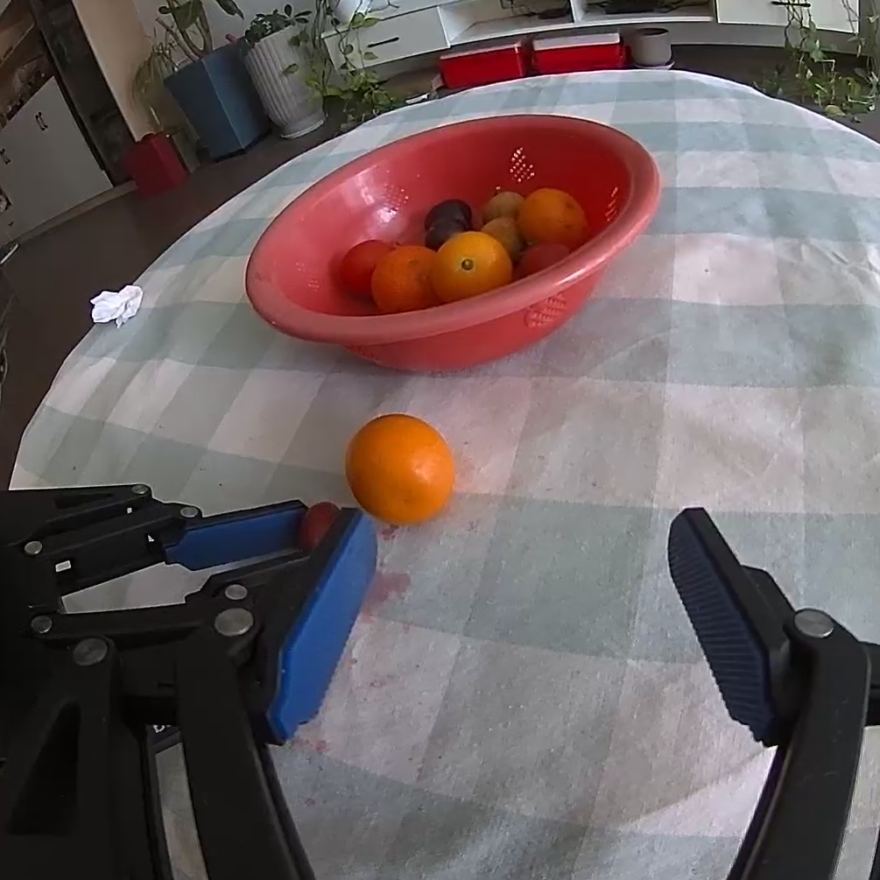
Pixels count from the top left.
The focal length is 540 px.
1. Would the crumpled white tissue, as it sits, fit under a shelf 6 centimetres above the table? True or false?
true
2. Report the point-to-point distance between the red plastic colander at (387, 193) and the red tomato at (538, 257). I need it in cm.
12.2 centimetres
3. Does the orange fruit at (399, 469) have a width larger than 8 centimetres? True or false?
false
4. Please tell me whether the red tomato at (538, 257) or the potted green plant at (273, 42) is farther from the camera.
the potted green plant
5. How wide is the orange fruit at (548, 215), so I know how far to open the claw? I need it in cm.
3.4 centimetres
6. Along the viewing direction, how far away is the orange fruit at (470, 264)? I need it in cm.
21.9 centimetres
